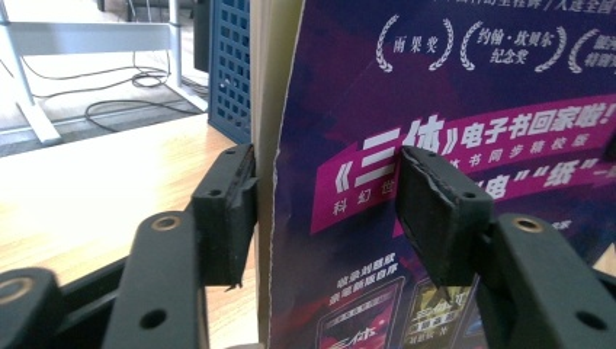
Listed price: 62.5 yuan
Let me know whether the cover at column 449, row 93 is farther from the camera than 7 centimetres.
yes
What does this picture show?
A black two-fingered gripper is positioned around a purple book with Chinese text, standing upright on a light wooden surface.
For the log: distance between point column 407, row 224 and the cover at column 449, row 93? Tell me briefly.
Close to 5.1 centimetres.
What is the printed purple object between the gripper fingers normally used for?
Reading
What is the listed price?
The listed price is 62.5 yuan.
